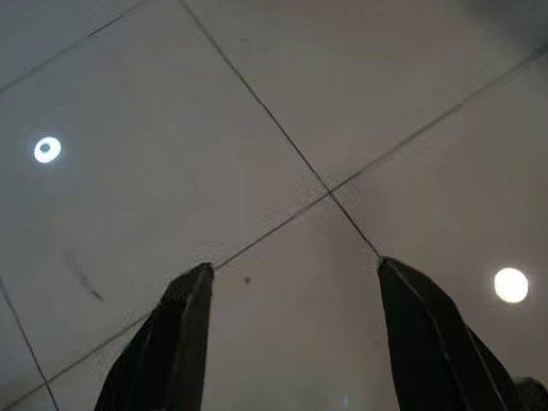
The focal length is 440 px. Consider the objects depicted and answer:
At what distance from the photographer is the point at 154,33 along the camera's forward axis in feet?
2.98

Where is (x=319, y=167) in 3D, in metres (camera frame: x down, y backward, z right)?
(-0.068, -0.795, 0.083)

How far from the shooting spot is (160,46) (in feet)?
2.94

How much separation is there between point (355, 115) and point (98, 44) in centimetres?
56.3

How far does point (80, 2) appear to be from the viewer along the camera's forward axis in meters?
0.96

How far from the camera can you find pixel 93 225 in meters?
0.81

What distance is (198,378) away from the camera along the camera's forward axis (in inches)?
3.67

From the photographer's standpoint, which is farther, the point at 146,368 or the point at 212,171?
the point at 212,171

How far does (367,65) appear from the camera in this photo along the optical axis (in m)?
0.85

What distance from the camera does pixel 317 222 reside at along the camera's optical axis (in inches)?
29.68

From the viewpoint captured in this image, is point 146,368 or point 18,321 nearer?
point 146,368

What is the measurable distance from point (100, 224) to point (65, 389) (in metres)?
0.29

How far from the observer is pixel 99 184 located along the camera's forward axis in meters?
0.82

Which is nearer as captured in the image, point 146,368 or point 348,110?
point 146,368

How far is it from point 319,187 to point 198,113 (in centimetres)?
27.7

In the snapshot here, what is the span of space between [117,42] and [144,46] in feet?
0.21

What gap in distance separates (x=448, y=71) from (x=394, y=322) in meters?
0.85

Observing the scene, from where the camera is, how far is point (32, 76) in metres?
0.92

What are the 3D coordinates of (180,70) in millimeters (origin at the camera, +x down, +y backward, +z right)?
(-268, -870, -186)

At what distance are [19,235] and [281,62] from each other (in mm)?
609

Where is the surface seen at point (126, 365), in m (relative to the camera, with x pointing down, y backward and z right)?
(0.029, -0.077, -0.027)
